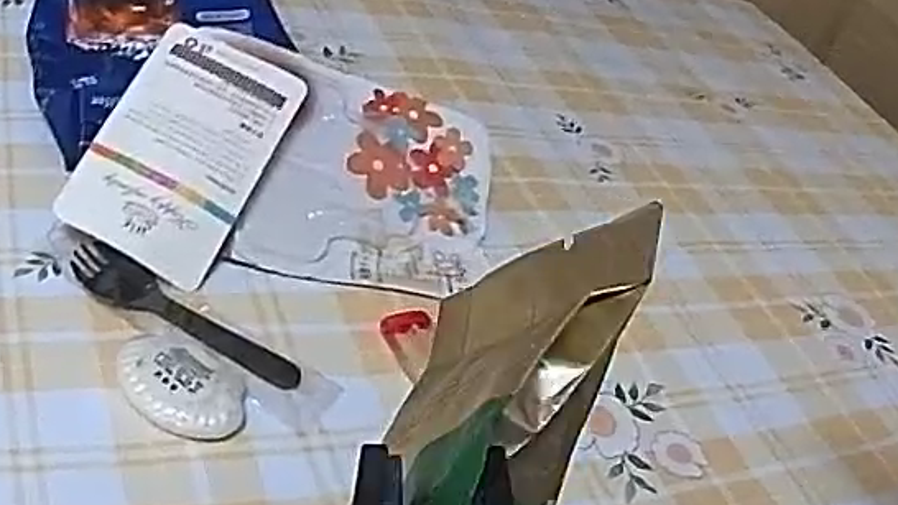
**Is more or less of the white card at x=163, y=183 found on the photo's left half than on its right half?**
more

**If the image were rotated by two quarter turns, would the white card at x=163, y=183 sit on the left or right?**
right

